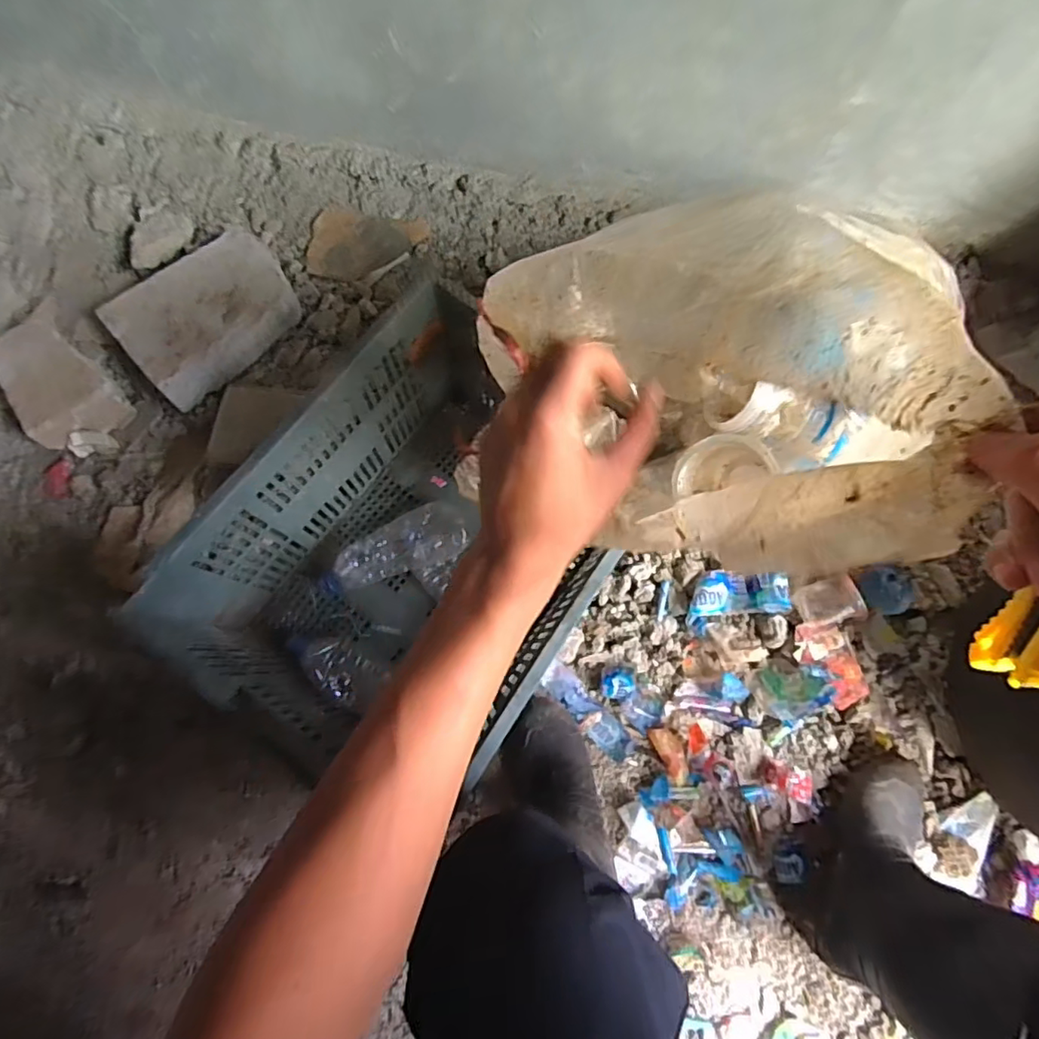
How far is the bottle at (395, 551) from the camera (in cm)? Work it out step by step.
Edges: (337, 584), (471, 517)
Real span ≈ 21.2 cm
Apparent span = √((471 - 337)² + (584 - 517)²) = 150 px
Focal length ≈ 570 px
Depth = focal length · real span / apparent span = 570 · 21.2 / 150 = 80.6 cm
